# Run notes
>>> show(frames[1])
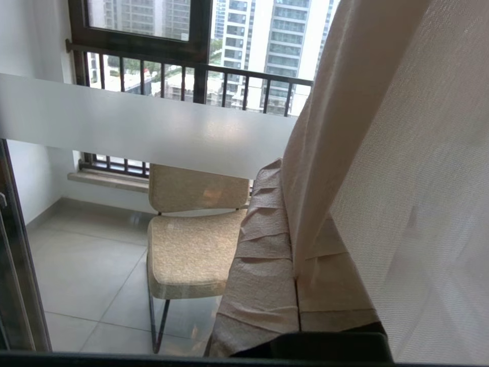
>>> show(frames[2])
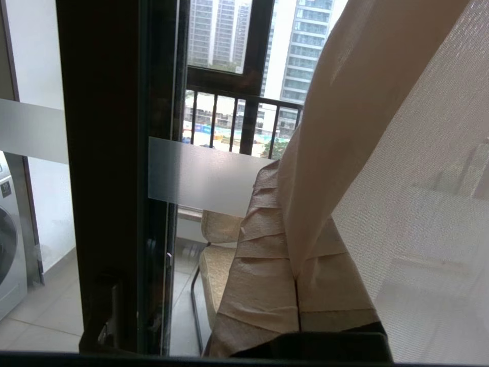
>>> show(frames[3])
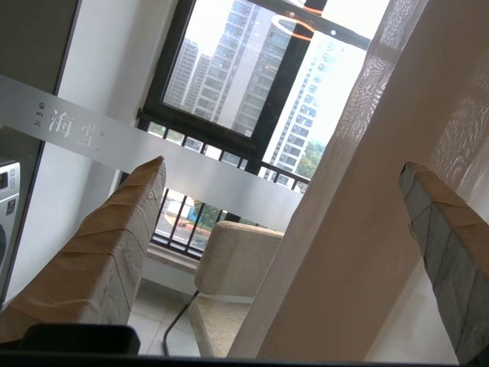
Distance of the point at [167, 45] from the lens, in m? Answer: 1.89 m
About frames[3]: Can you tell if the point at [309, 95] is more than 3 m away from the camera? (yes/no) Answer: no
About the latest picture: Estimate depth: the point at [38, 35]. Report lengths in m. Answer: 1.22 m
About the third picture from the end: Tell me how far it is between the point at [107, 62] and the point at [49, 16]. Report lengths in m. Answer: 0.32 m
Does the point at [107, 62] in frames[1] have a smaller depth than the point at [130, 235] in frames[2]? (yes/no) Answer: no
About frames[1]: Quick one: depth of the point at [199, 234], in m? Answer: 1.51 m
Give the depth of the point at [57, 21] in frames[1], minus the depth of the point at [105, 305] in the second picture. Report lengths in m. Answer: 1.32 m
